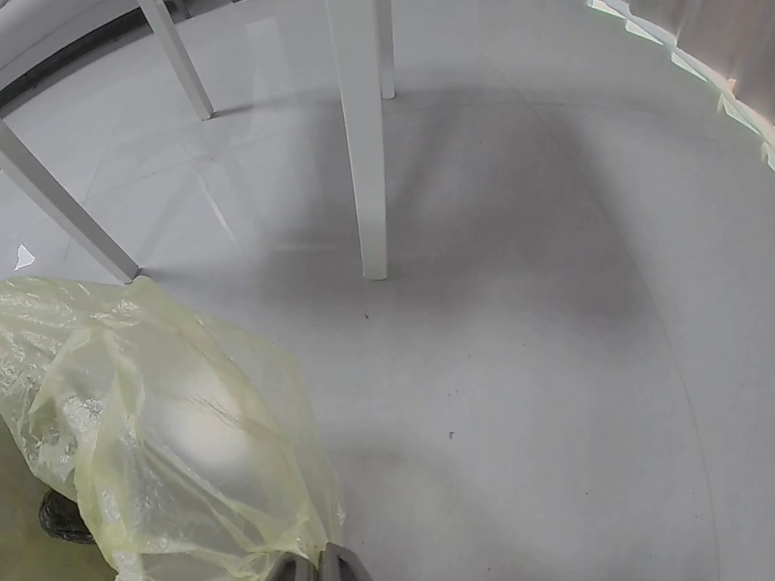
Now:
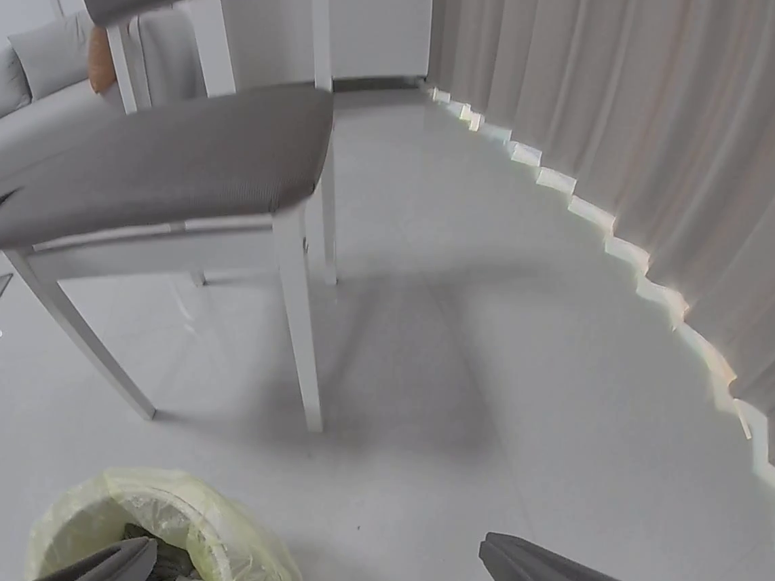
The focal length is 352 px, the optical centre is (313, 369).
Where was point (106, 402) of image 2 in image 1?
[83, 270]
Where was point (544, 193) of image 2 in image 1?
[639, 41]
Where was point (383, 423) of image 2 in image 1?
[483, 266]
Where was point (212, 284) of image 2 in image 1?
[222, 114]
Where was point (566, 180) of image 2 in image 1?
[664, 33]
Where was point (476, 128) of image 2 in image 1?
out of view
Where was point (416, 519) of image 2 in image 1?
[544, 420]
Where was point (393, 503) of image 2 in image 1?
[507, 392]
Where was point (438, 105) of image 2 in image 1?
out of view
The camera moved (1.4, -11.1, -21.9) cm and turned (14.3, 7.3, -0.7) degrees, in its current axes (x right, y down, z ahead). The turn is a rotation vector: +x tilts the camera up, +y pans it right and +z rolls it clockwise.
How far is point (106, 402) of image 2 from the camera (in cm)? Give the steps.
Match in image 1: (83, 270)
Lens distortion: too large to triangulate
Depth by eye: about 67.7 cm
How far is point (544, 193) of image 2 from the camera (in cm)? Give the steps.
Match in image 1: (639, 41)
Lens distortion: too large to triangulate
Depth by eye: about 104.9 cm
